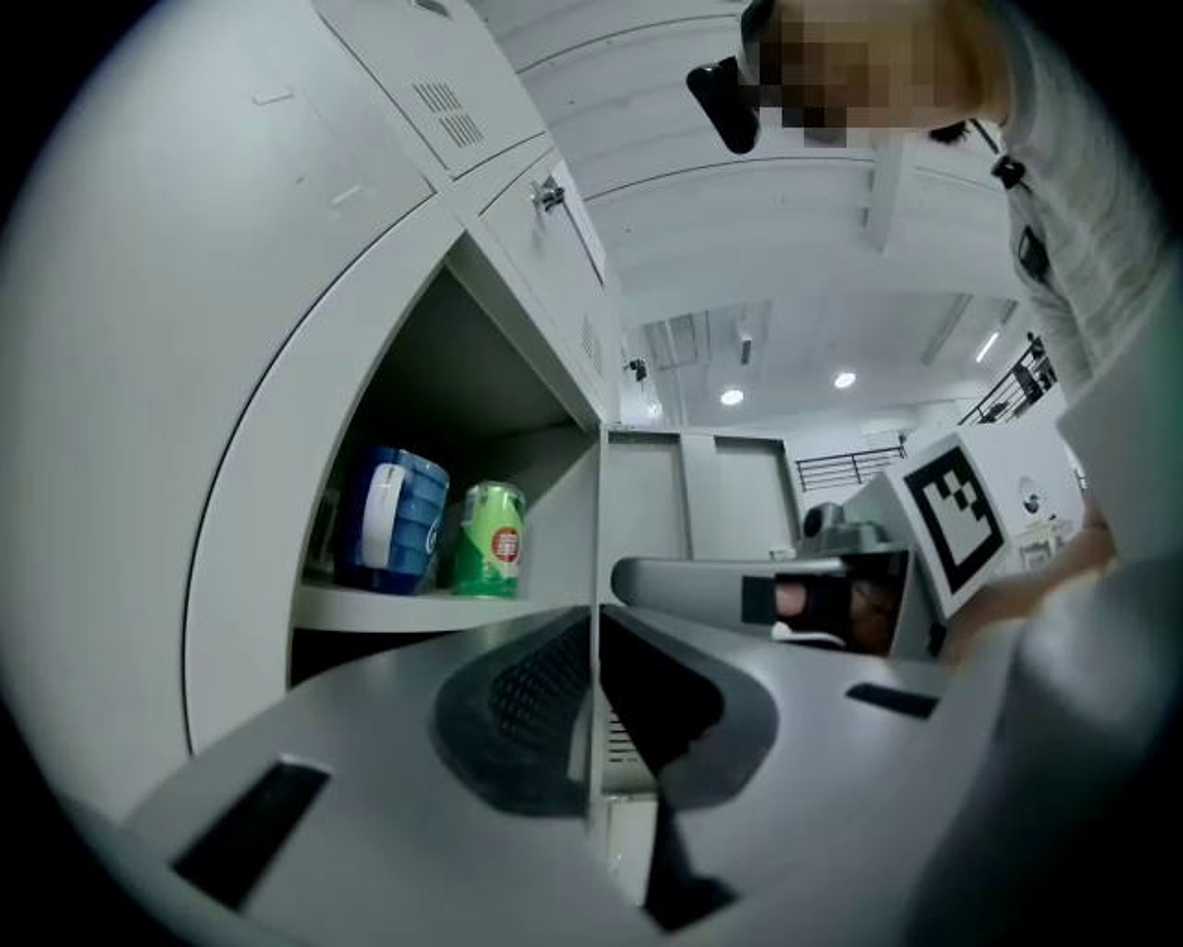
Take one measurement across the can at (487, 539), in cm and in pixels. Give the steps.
Physical size: about 5.8 cm
Edge pixels: (459, 536), (520, 544)
Apparent size = sqrt((520 - 459)^2 + (544 - 536)^2) = 62 px
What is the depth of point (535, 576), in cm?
31.2
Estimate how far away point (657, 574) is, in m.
0.106
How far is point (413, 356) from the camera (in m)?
0.259
